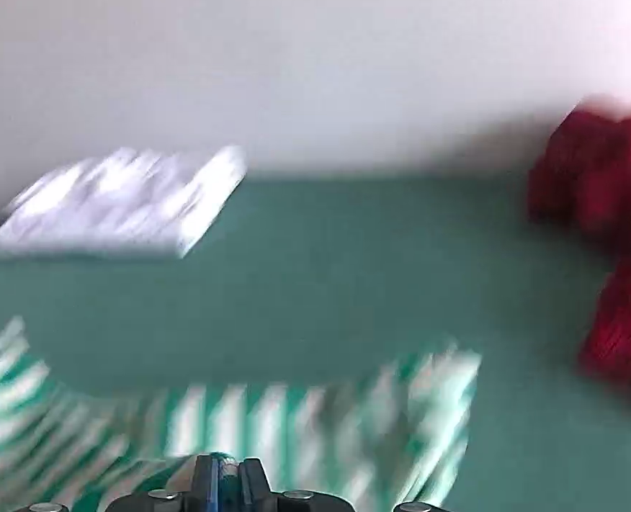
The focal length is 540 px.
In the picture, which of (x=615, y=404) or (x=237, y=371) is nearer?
(x=615, y=404)

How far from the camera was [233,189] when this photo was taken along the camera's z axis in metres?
0.625

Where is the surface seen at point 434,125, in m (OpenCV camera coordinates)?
(0.130, -0.142, 0.559)

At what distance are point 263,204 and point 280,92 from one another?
0.417 ft

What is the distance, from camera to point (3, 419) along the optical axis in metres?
0.279

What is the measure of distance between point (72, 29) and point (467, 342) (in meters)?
0.544

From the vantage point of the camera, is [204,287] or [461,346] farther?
[204,287]

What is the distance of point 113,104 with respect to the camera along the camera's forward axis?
1.945 feet

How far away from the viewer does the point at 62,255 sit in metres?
0.495

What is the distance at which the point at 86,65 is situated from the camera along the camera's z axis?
572 mm

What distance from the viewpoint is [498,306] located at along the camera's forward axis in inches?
15.10

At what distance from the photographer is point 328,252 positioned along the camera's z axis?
0.480 metres

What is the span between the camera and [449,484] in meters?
0.239

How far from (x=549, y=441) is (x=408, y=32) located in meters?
0.418

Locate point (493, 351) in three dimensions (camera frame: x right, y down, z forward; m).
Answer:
(0.119, 0.059, 0.338)

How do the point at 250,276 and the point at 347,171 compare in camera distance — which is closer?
the point at 250,276

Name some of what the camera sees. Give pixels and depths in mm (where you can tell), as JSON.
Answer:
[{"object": "folded white garment", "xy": [122, 208], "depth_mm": 513}, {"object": "striped shirt", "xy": [282, 424]}]

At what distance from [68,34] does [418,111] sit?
409 mm
